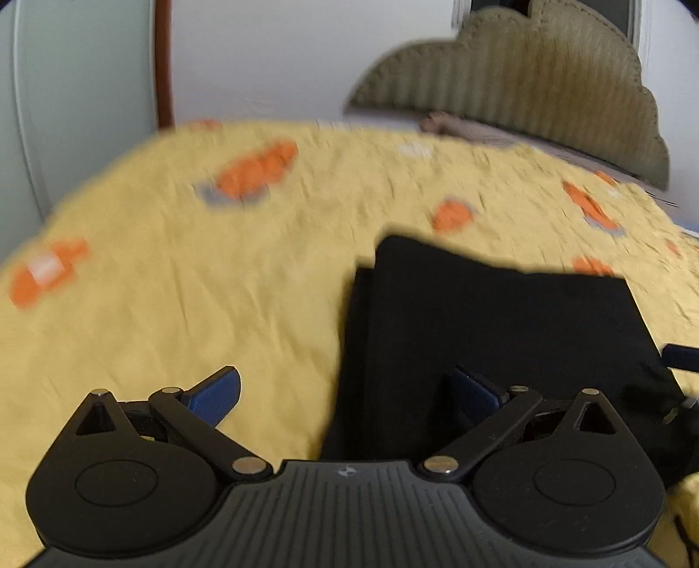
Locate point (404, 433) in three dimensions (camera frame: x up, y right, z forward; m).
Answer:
(-0.064, 0.026, 0.136)

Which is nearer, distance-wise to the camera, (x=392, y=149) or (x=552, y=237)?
(x=552, y=237)

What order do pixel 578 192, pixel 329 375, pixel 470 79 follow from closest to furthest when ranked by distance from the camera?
pixel 329 375 < pixel 578 192 < pixel 470 79

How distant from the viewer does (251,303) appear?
21.8 centimetres

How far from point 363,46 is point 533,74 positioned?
2.414ft

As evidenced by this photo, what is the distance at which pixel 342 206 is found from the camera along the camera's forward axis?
337 mm

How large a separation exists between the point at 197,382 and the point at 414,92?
129.3 centimetres

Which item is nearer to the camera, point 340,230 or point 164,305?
point 164,305

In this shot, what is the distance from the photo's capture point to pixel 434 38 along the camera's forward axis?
990 mm

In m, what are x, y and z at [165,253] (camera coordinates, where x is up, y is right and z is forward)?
(0.033, -0.155, 0.251)

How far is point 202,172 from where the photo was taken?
383 millimetres

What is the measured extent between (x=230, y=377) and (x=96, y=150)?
38.56 inches

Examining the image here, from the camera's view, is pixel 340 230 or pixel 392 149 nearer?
pixel 340 230

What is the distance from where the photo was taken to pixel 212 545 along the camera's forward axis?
37mm

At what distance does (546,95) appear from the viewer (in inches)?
41.50

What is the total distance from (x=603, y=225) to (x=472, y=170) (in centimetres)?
25.3

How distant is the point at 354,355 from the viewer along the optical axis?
190 mm

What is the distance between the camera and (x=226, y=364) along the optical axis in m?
0.180

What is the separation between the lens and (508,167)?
54.8 centimetres

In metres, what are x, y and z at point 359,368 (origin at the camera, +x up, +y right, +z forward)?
(-0.043, 0.007, 0.182)

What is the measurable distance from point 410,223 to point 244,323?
7.95 inches

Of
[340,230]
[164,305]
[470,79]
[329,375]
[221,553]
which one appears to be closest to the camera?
[221,553]

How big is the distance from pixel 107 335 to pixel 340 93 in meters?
1.284
